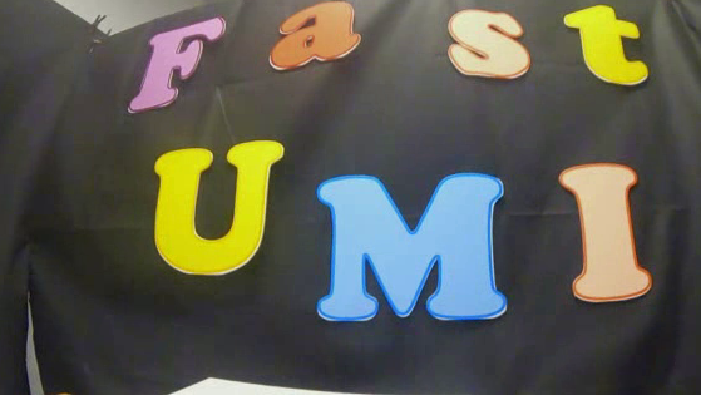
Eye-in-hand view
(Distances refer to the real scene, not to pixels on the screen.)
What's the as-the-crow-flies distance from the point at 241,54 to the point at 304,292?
69.6 cm.
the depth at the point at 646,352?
53.1 cm.
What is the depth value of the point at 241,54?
97.4 cm.
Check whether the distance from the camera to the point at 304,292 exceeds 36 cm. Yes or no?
Yes.
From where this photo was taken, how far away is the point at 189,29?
106.2 cm.
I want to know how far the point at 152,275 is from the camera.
81.0 cm.
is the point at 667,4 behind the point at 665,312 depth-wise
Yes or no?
Yes.
